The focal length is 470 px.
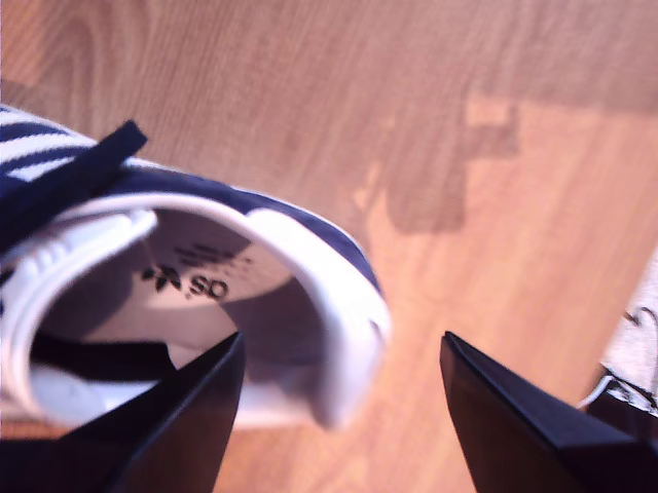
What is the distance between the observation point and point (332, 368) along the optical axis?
0.14m

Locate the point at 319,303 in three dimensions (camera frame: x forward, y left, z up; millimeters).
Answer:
(139, 5, -17)

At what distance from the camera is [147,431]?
0.08 metres

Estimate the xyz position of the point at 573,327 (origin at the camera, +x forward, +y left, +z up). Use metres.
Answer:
(0.231, -0.117, -0.040)

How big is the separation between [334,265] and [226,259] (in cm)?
7.3

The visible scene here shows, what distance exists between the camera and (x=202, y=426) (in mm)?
99

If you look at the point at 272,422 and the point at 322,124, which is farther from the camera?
the point at 322,124

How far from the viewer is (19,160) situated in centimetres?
15.9

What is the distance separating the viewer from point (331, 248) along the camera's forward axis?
154 millimetres

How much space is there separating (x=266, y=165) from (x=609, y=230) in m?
0.17

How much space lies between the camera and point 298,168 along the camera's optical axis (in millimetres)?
223

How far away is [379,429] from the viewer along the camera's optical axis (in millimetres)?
236

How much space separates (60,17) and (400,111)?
0.16m

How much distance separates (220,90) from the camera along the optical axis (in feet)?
0.72

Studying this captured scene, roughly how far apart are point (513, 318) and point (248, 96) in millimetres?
167

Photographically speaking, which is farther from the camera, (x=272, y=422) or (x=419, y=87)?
(x=419, y=87)

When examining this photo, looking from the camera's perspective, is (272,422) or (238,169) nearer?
(272,422)

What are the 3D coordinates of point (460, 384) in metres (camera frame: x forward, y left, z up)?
(0.115, -0.031, -0.034)

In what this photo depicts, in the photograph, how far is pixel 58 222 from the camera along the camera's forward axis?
5.23 inches

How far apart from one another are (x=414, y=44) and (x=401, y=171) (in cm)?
5.9

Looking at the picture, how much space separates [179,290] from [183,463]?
121mm
